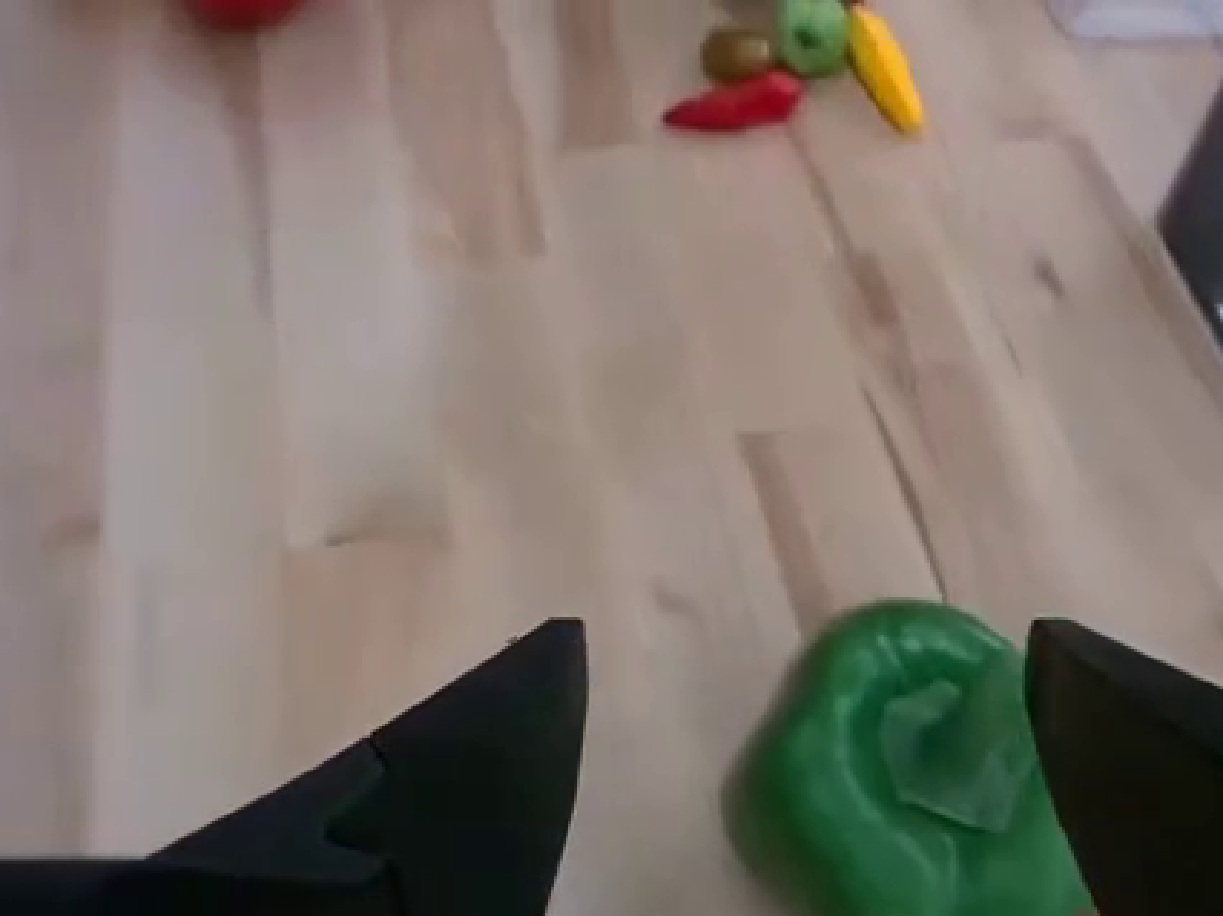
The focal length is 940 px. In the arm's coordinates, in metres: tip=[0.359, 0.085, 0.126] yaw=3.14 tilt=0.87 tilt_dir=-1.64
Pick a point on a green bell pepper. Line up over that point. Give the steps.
Green bell pepper: at (905, 791)
Going straight down, the gripper lands at: (769, 798)
Error right in the image: about 0.025 m
Error up in the image: about 0.001 m
Image right, in the arm's axes = (cos(yaw), sin(yaw)) = (cos(3.14), sin(3.14)) = (-1.000, 0.002)
Image up, in the arm's axes = (-sin(yaw), cos(yaw)) = (-0.002, -1.000)
Move = error right * image right + error up * image up = 0.025 * (-1.000, 0.002) + 0.001 * (-0.002, -1.000) = (-0.025, -0.001) m
Target = tip + move = (0.359, 0.085) + (-0.025, -0.001) = (0.334, 0.084) m
Distance to move = sqrt((-0.025)^2 + (-0.001)^2) = 0.025 m
Already lined up (within 0.02 m)? 0.025 >= 0.02, so no
